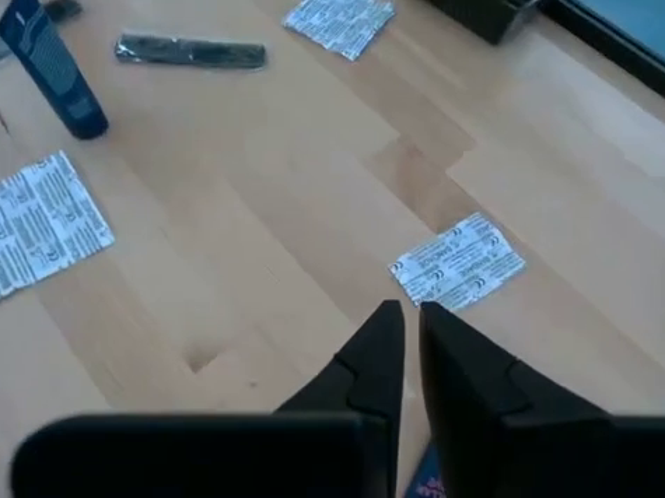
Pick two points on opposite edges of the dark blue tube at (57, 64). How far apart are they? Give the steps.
Real size: about 3.0 cm
Edges: (34, 79), (72, 56)
Apparent size = sqrt((72 - 34)^2 + (79 - 56)^2) = 44 px
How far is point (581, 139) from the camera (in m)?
0.403
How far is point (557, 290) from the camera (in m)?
0.330
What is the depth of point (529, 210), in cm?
36.0
